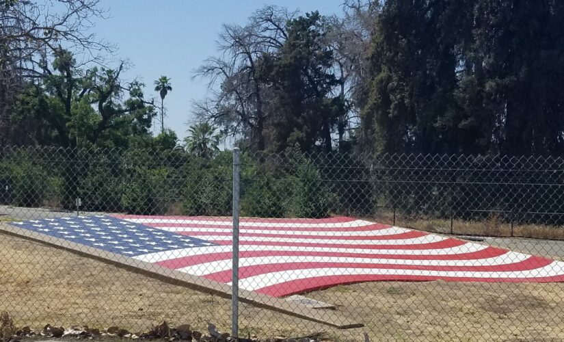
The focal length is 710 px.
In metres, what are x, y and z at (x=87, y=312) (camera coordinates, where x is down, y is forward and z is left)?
(1.42, 7.14, 1.95)

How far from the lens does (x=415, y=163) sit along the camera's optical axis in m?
25.7

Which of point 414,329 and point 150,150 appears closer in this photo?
point 414,329

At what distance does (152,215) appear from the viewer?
12.4 metres

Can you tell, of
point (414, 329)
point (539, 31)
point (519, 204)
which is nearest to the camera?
point (414, 329)

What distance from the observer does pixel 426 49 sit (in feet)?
99.2

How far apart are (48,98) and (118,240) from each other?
3694 centimetres

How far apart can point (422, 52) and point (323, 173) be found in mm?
22988

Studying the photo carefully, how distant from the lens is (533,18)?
27688mm

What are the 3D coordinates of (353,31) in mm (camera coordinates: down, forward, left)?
(-7484, 38219, -3825)

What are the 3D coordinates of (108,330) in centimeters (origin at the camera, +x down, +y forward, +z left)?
(137, 612, 150)

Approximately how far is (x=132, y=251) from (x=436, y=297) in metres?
5.03

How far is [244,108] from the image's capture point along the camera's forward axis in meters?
40.6

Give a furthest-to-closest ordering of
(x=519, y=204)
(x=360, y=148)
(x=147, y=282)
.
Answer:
1. (x=360, y=148)
2. (x=519, y=204)
3. (x=147, y=282)

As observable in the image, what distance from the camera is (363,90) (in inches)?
1416

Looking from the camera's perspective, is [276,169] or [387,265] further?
[387,265]

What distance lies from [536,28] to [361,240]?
57.2 ft

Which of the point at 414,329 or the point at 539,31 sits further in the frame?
the point at 539,31

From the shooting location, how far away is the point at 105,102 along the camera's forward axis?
154 feet

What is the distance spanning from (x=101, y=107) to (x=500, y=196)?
3352cm

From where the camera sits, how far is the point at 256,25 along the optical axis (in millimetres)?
40281

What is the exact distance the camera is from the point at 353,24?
38.4m

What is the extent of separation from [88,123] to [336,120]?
54.1 feet
